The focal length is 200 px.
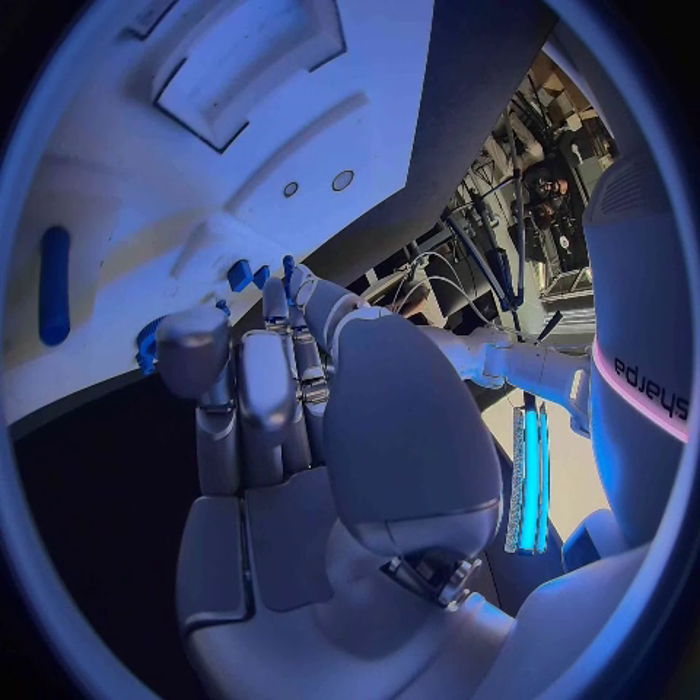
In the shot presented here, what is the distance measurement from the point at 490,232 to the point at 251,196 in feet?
2.52

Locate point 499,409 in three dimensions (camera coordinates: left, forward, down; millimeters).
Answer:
(-2108, 2130, 654)

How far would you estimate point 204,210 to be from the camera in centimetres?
10.0

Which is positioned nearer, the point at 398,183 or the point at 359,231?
the point at 398,183

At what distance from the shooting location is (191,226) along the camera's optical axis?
0.10 meters

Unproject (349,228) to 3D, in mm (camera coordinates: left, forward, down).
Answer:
(-7, 272, -145)

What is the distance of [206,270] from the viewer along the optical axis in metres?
0.15

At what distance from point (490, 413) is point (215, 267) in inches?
120.32

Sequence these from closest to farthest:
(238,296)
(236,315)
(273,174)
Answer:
(273,174) < (238,296) < (236,315)

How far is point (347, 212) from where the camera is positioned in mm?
218

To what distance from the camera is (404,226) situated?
1.361 feet

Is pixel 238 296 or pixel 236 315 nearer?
pixel 238 296

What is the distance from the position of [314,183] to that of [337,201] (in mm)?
50

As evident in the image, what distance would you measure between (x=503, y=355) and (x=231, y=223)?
0.53 metres

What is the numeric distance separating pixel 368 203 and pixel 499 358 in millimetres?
405

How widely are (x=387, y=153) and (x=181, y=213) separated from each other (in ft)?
0.59

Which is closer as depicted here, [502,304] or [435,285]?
[502,304]

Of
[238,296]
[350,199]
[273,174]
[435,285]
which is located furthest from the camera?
[435,285]

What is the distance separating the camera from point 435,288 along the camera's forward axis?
4.571 feet

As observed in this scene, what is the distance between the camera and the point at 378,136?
4.94 inches

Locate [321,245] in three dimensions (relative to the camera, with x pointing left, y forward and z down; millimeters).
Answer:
(34, 273, -122)

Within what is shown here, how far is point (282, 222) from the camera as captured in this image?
0.16 metres

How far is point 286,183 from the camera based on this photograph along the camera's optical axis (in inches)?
4.81
